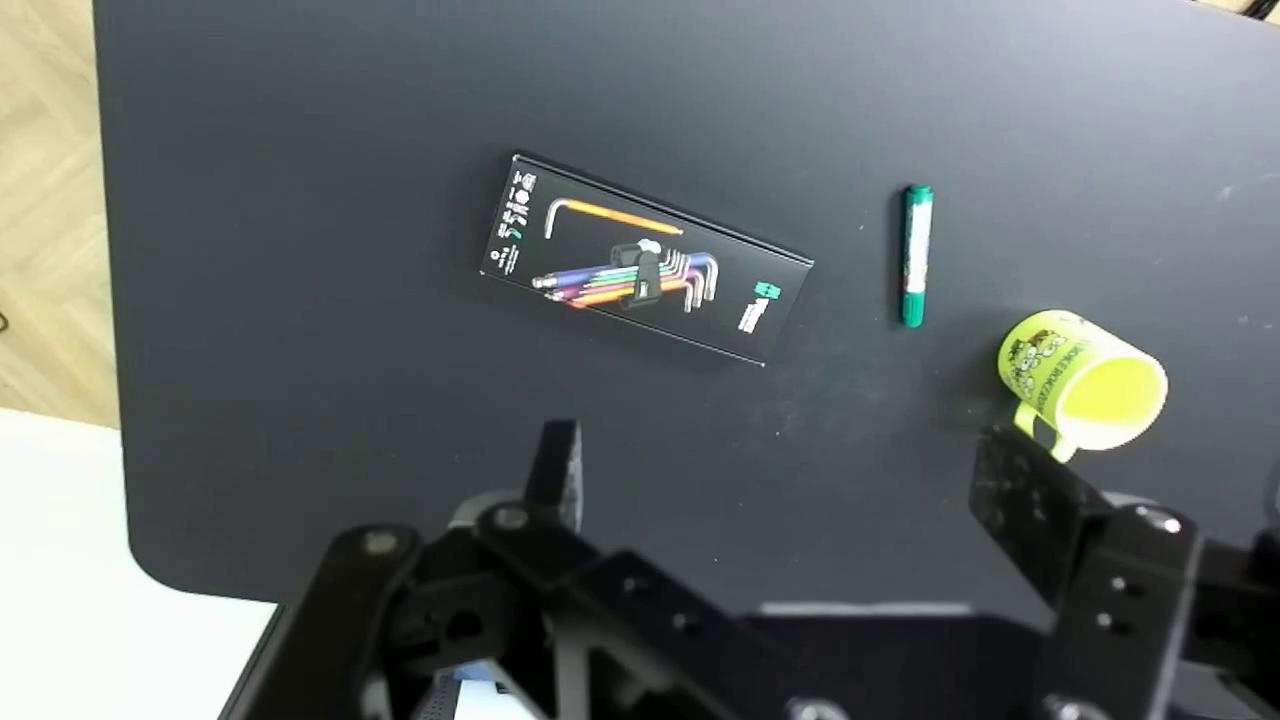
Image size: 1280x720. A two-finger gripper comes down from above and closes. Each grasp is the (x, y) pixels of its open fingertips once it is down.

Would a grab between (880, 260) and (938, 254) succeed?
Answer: Yes

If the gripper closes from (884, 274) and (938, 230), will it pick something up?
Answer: Yes

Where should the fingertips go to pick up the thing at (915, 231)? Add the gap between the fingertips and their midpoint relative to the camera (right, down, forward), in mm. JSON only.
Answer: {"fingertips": [[887, 259], [932, 253]], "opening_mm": 38, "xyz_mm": [222, -90, 611]}

